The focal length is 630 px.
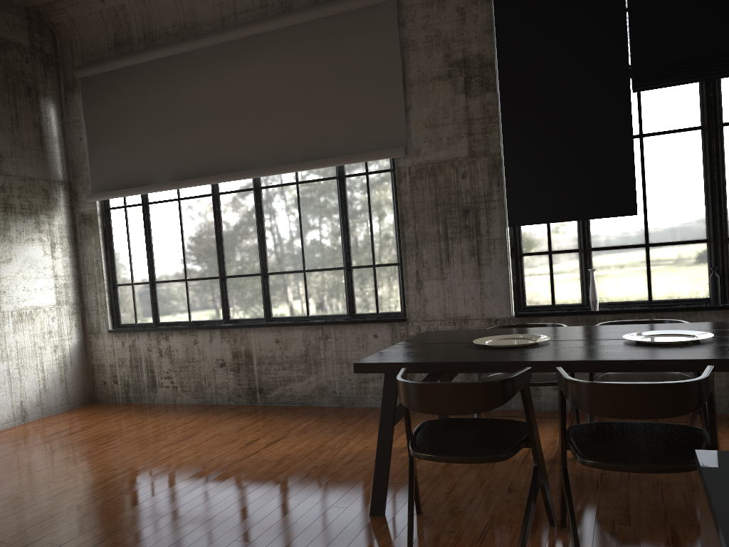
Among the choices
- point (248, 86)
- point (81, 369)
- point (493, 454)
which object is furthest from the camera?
point (81, 369)

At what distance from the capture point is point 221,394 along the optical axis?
7.93 metres

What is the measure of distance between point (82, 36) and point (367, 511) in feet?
24.3

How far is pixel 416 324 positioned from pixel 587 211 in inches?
82.6

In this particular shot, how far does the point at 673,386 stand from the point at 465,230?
3.89 metres

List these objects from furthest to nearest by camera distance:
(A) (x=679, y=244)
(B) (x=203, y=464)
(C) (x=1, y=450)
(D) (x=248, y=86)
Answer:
1. (D) (x=248, y=86)
2. (C) (x=1, y=450)
3. (A) (x=679, y=244)
4. (B) (x=203, y=464)

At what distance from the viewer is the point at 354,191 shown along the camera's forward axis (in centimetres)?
714

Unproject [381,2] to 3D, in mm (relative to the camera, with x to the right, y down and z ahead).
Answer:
(176, -3068, 6648)

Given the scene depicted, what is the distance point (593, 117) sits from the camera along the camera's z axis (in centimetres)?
605

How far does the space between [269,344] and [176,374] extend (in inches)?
57.9

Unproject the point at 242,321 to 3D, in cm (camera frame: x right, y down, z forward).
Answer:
(-151, 34, 783)

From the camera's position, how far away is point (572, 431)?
3575 mm

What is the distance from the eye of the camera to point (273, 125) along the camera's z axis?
733 centimetres

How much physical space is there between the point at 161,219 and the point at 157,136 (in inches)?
41.4

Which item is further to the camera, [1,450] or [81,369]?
[81,369]

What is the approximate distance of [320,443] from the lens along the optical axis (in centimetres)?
587

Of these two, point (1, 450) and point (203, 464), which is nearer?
point (203, 464)

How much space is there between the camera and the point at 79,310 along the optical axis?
8.62 metres

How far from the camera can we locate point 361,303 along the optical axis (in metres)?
7.21

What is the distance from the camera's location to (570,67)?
6091mm

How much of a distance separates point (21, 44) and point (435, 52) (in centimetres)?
532

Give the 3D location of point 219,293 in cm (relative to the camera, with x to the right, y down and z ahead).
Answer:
(-183, -1, 795)

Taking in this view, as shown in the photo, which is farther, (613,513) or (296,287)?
(296,287)
